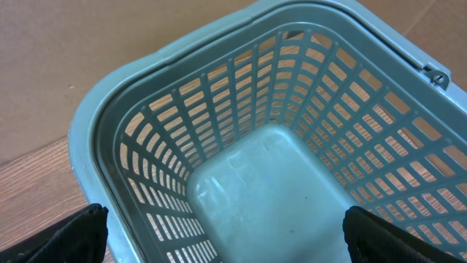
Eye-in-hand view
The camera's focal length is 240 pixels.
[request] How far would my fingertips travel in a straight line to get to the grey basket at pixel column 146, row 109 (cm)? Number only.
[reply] 17.7
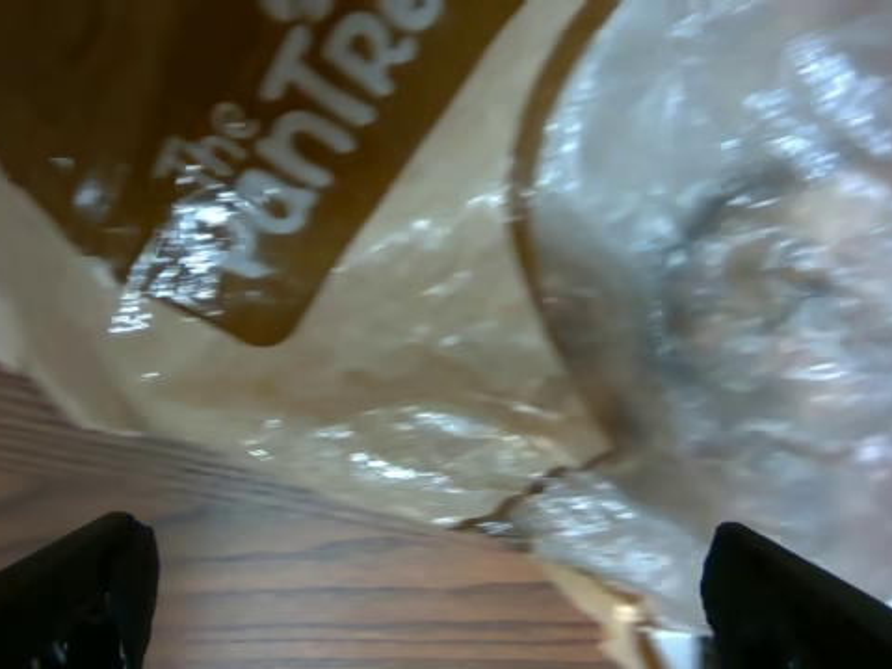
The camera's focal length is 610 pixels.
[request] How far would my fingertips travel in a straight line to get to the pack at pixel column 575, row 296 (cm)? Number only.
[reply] 5.4
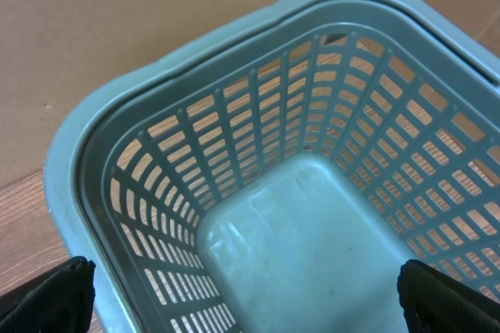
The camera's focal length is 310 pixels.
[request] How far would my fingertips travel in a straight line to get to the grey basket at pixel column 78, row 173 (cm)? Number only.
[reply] 14.7
